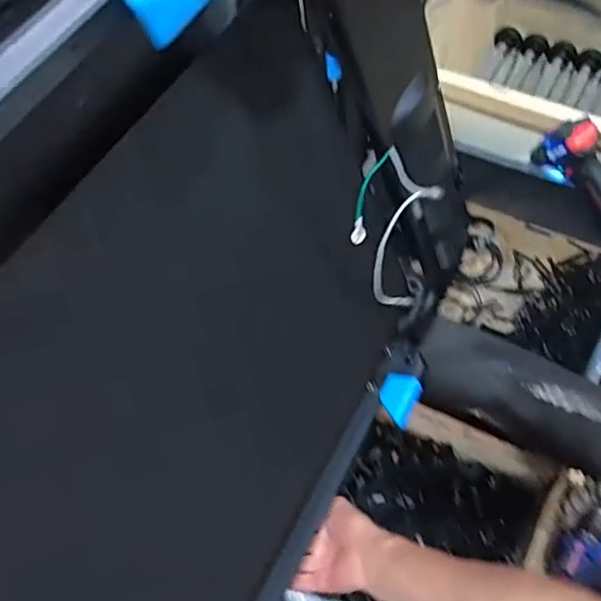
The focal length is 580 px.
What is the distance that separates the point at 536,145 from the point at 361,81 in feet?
1.849

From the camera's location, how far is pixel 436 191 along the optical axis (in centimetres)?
53.1

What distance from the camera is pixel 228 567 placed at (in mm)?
549

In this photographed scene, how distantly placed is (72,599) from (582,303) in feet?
2.816

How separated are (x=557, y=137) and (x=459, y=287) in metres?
0.313

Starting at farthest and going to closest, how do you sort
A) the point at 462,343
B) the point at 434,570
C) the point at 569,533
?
1. the point at 569,533
2. the point at 462,343
3. the point at 434,570

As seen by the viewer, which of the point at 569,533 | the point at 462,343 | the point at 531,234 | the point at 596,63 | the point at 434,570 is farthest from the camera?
the point at 596,63

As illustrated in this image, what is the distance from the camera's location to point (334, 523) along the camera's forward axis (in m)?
0.640

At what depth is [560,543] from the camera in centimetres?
79.5

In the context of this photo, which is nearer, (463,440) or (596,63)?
(463,440)

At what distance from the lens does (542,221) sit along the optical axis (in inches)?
41.94

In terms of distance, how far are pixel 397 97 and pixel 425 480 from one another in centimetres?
57.5

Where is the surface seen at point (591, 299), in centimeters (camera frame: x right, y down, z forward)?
(51.5, -0.2, 96.4)

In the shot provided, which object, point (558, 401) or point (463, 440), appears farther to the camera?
point (463, 440)

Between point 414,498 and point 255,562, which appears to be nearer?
point 255,562

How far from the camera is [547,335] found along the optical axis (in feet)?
3.123

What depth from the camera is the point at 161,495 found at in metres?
0.538

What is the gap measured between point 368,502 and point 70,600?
0.457 m

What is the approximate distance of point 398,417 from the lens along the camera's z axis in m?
0.638

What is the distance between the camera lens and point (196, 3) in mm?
294

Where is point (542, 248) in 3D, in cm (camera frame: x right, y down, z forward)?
(44.9, -9.5, 102.2)

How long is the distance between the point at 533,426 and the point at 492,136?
50.8cm

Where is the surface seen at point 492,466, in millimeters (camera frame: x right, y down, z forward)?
(291, 251, 844)
